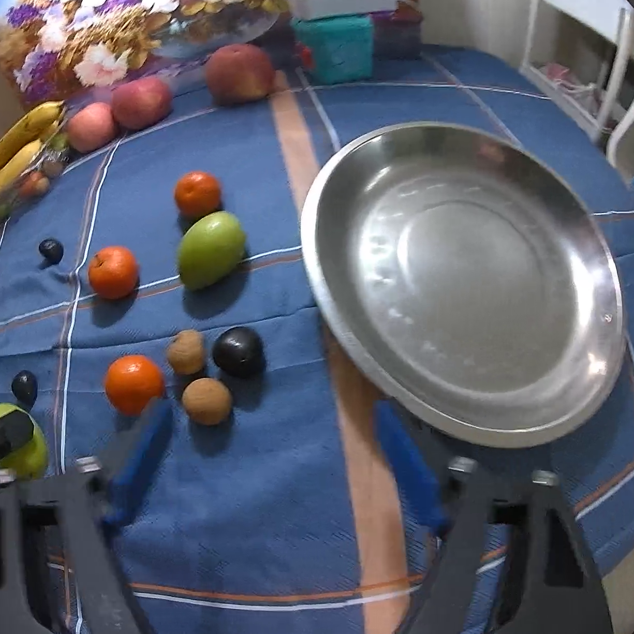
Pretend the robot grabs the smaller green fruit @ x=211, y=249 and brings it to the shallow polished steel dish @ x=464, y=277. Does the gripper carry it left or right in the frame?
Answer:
Right.
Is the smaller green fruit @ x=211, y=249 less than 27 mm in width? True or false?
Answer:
False.
